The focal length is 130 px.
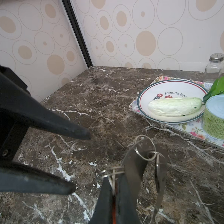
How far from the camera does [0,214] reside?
0.296 m

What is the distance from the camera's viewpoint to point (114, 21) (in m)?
0.619

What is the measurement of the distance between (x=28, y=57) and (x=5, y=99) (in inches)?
27.50

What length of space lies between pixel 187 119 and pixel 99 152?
239 mm

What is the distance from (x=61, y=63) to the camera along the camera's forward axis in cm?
76.8

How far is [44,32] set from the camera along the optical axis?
666mm

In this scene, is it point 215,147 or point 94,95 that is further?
point 94,95

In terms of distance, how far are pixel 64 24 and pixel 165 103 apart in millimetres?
742

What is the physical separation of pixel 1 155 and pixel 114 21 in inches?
27.21

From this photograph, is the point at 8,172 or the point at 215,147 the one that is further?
the point at 215,147

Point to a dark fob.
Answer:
(157, 174)

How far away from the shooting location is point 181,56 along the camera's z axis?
1.728ft

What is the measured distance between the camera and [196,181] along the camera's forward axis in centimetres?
23.2

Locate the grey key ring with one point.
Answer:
(132, 164)

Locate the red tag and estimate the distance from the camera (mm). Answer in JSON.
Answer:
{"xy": [113, 211], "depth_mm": 67}

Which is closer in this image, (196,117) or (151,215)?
(151,215)

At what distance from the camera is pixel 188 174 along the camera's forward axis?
0.244 m

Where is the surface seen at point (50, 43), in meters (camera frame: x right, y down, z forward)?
(-0.341, -0.350, 0.698)

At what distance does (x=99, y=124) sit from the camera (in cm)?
41.8

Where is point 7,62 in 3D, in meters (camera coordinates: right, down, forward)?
(-0.474, -0.208, 0.580)
